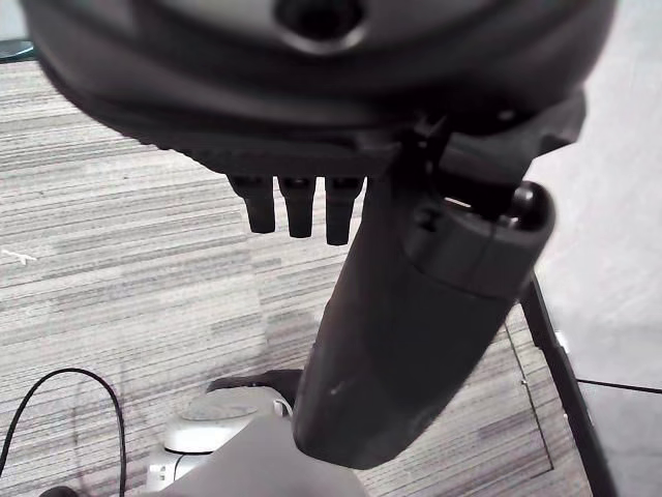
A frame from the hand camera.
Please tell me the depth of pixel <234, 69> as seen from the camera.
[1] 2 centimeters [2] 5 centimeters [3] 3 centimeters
[2]
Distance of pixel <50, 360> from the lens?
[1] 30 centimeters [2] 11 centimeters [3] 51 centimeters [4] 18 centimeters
[3]
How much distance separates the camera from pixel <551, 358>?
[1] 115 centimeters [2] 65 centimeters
[2]
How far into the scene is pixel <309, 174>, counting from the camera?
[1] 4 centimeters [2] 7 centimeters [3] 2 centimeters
[2]
